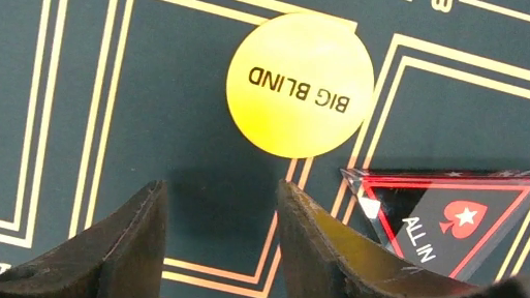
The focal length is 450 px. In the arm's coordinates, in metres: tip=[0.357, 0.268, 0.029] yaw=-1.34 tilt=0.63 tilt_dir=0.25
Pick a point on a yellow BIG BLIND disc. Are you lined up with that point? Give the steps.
Yellow BIG BLIND disc: at (300, 78)
Spot straight below the gripper: (220, 202)
Error right in the image ~ 0.026 m
Error up in the image ~ 0.044 m
Image right, in the arm's axes = (cos(yaw), sin(yaw)) = (cos(-1.34), sin(-1.34)) = (0.229, -0.973)
Image up, in the arm's axes = (-sin(yaw), cos(yaw)) = (0.973, 0.229)
Move = error right * image right + error up * image up = 0.026 * (0.229, -0.973) + 0.044 * (0.973, 0.229) = (0.049, -0.015) m
Target = tip + move = (0.357, 0.268) + (0.049, -0.015) = (0.406, 0.253) m
Distance to move = sqrt(0.049**2 + (-0.015)**2) = 0.051 m
Lined up (within 0.02 m)? 0.051 >= 0.02, so no
